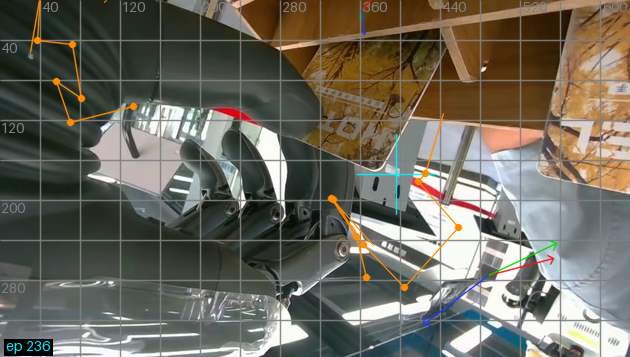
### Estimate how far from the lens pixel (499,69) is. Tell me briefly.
9.2cm from the camera.

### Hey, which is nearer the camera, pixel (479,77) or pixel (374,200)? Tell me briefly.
Pixel (479,77), it seems.

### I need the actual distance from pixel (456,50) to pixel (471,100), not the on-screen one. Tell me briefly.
Straight line: 1.8cm.

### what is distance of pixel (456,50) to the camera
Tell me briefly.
About 8.6cm.

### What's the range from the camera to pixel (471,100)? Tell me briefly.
It's 9.6cm away.

